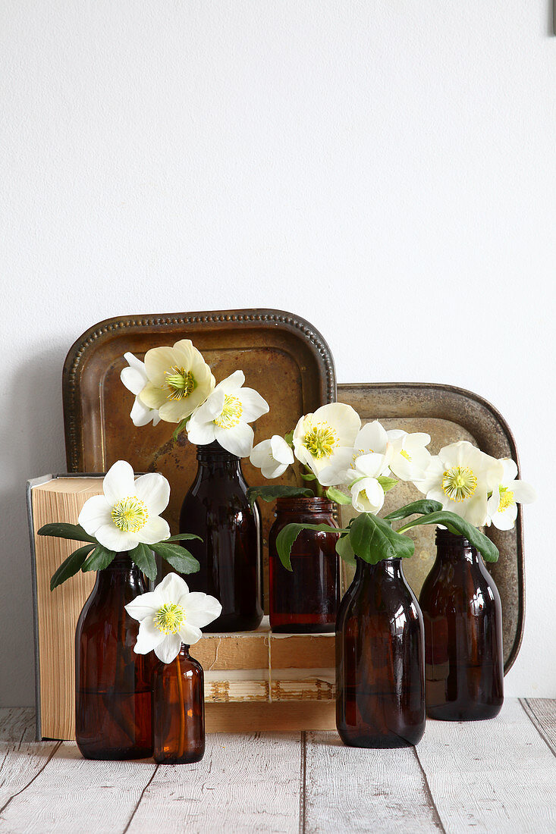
Looking at the picture, what's the actual width of the vintage metal tray at [226, 349]? Say it as you would aloud.
ten inches
Along the viewing direction, how far away is the brown glass bottle at [112, 669]? Say it as you would aloud.
thirty-five inches
What's the end-to-end length of the brown glass bottle at [112, 669]? Say it as you would aloud.
six inches
How long is the small amber bottle at [179, 710] physically? Say it as you would aloud.
four inches
